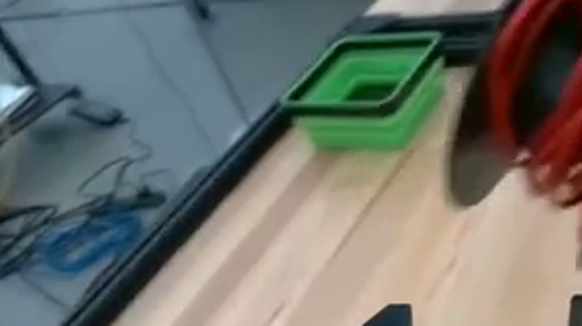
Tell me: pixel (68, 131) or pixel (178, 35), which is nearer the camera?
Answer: pixel (68, 131)
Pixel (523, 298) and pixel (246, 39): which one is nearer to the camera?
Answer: pixel (523, 298)
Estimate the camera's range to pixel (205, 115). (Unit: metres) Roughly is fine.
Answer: about 2.6 meters
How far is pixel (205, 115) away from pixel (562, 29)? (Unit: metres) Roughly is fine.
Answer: about 2.4 meters
